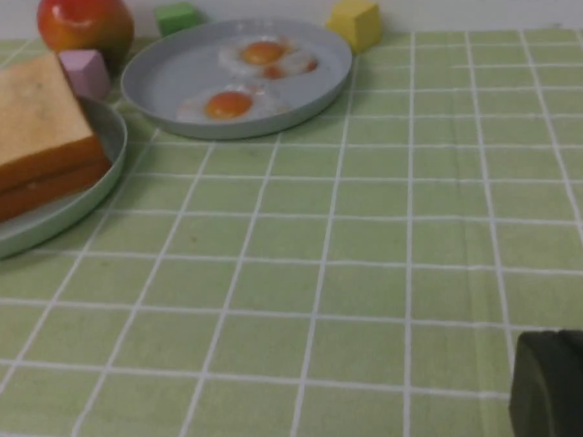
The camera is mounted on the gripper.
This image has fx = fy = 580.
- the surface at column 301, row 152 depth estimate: 415 millimeters
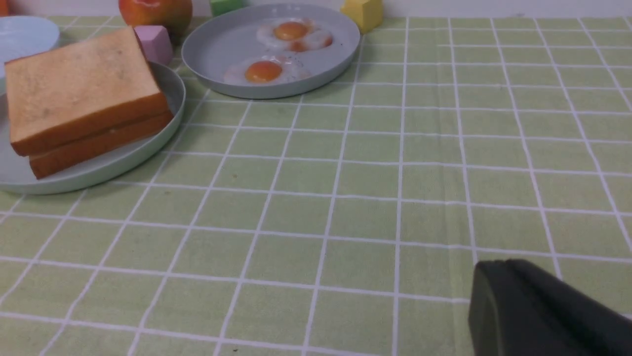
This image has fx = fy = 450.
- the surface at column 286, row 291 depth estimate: 273 millimeters
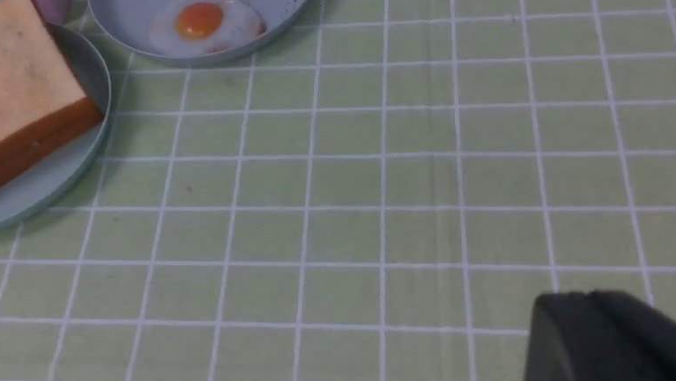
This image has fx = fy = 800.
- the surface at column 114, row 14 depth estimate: 613 millimeters
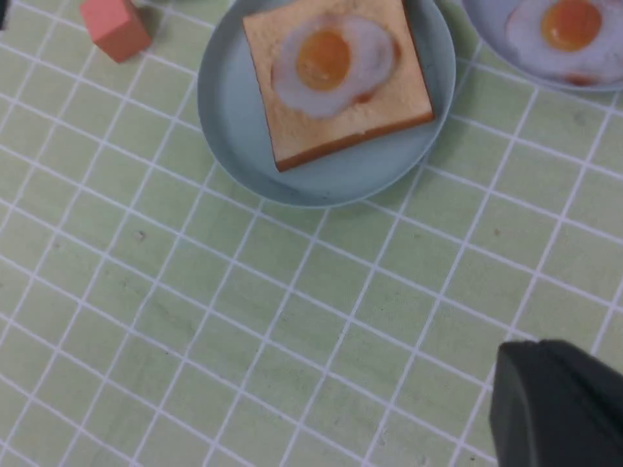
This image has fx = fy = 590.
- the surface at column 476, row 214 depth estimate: 400 millimeters
